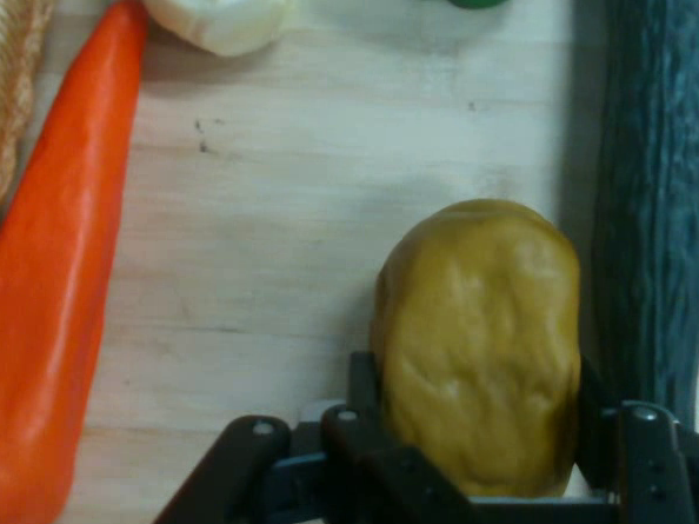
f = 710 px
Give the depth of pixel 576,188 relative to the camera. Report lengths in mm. 258mm
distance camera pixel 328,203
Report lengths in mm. 255mm
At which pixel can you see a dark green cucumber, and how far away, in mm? 658,199, 217mm
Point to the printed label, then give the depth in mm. not in frame
